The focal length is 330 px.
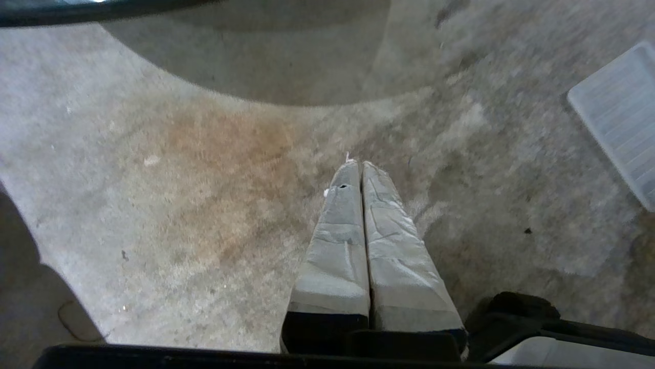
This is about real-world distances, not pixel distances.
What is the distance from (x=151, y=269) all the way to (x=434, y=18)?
0.674 metres

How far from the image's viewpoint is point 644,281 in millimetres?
590

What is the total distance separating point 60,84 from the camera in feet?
1.903

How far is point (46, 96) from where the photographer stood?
579 mm

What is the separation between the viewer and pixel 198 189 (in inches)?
22.60

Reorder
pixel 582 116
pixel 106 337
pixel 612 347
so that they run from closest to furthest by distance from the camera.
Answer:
pixel 612 347 → pixel 106 337 → pixel 582 116

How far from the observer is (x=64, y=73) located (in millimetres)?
581

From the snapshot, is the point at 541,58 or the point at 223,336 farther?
the point at 541,58

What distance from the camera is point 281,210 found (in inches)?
22.71

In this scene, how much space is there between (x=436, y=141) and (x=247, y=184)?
0.345m

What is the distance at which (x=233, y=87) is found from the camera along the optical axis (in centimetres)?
58.7

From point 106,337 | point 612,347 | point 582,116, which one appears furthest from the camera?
point 582,116

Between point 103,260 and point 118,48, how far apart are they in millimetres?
375

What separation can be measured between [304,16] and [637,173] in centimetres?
67.3

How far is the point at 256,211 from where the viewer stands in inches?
22.64

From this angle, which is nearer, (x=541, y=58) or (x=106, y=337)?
(x=106, y=337)

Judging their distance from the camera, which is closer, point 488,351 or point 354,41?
point 488,351

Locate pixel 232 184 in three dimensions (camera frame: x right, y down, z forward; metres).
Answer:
(-0.166, -0.008, 0.576)

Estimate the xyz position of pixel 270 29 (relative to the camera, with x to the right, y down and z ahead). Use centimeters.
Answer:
(-10.3, -28.7, 59.5)

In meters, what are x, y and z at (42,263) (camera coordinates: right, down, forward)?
(-0.492, 0.129, 0.566)

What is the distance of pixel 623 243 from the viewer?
1.944 ft

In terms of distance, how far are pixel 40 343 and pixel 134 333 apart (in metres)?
0.158

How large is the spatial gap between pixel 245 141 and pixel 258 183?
0.257ft
